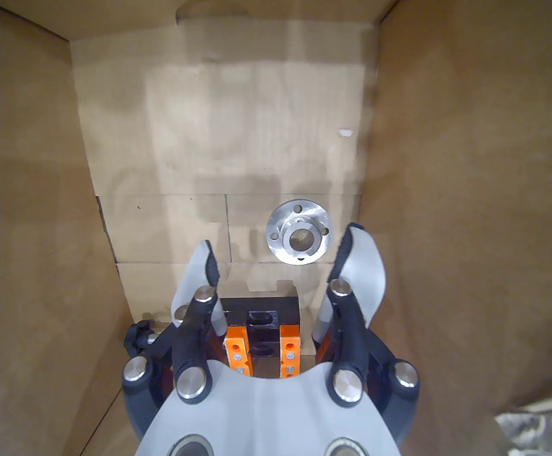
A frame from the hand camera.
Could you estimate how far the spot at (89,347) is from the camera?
The spot at (89,347) sits about 0.166 m away.

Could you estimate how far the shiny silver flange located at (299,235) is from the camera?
The shiny silver flange located at (299,235) sits about 0.181 m away.

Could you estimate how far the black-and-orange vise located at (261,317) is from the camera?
The black-and-orange vise located at (261,317) sits about 0.191 m away.

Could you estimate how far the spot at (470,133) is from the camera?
The spot at (470,133) sits about 0.067 m away.

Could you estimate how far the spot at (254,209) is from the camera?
The spot at (254,209) sits about 0.174 m away.

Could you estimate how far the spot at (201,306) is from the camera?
The spot at (201,306) sits about 0.086 m away.

